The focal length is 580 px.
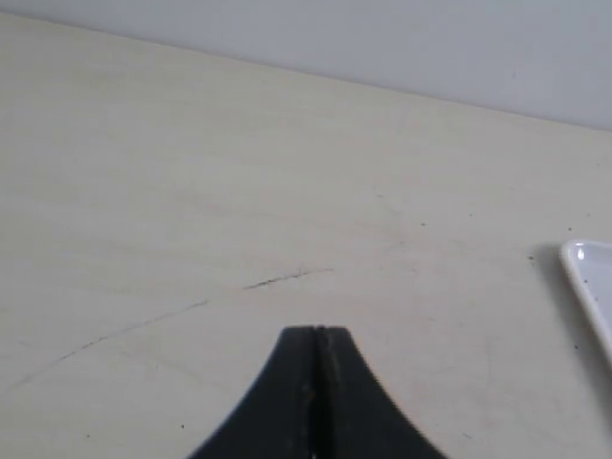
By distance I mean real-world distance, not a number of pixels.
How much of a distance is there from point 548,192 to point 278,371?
0.493 m

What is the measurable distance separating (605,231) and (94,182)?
41.5 centimetres

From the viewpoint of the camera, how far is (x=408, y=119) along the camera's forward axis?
0.606m

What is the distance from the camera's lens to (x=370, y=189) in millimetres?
484

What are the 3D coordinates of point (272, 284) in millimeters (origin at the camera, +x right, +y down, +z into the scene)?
(-21, 36, 374)

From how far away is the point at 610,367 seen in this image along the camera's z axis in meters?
0.367

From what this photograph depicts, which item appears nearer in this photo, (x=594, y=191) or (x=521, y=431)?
(x=521, y=431)

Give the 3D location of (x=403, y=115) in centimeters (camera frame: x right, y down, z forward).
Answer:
(10.4, -12.2, 61.5)

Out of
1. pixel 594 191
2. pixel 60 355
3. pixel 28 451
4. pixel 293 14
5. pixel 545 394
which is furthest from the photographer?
pixel 293 14

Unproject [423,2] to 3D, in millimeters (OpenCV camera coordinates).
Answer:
(123, -237, 603)

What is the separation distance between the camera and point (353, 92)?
0.637 m

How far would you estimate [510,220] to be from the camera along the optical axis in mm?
482

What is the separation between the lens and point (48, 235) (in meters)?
0.373

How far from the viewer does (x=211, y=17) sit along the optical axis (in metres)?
0.624

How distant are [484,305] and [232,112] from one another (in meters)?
0.294

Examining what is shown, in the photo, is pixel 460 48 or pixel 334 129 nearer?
pixel 334 129

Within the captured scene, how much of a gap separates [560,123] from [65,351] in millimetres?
585

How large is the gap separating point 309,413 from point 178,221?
1.092 ft

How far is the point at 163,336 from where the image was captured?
325mm

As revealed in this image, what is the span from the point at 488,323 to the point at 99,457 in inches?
9.56

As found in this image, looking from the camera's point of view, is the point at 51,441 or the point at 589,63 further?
the point at 589,63

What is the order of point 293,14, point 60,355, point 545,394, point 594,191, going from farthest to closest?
1. point 293,14
2. point 594,191
3. point 545,394
4. point 60,355

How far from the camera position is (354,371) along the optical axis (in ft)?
0.316
